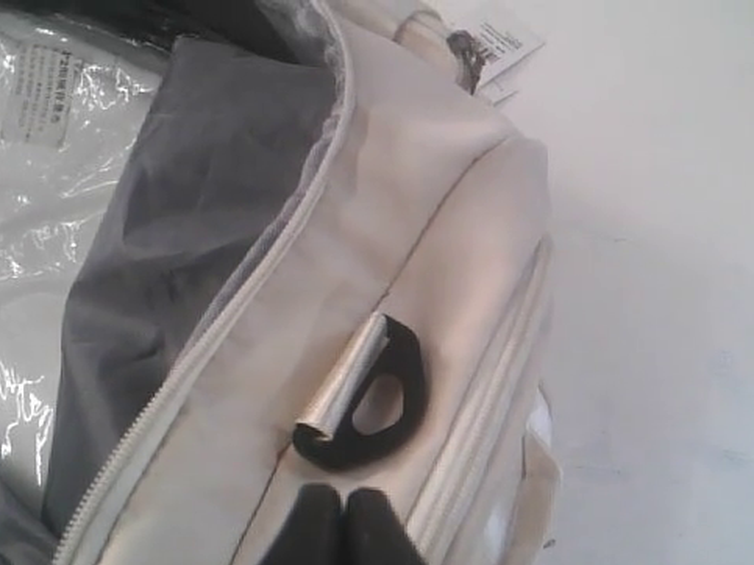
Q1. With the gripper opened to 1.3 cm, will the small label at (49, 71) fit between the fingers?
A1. No.

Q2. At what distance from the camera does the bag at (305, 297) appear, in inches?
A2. 9.2 in.

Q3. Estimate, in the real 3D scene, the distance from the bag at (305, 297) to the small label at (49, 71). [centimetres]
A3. 23.0 cm.

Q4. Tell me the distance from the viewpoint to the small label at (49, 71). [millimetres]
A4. 379 mm.

